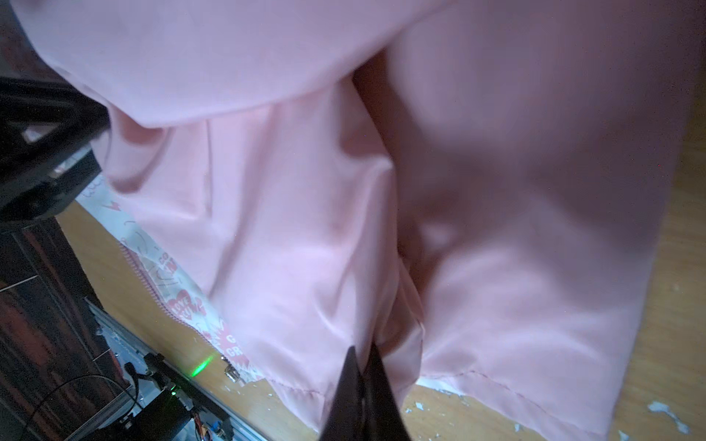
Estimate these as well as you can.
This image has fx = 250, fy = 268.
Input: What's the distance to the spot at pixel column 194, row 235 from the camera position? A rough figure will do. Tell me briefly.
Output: Depth: 14 cm.
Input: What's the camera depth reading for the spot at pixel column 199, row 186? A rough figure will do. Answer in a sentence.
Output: The spot at pixel column 199, row 186 sits about 13 cm away.
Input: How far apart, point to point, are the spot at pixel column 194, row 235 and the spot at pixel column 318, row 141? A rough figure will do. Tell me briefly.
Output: roughly 10 cm
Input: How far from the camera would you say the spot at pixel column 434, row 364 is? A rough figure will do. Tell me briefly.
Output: 14 cm, roughly.
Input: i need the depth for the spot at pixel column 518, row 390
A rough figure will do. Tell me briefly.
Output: Estimated at 12 cm.
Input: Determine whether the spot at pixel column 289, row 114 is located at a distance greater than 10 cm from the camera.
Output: No.
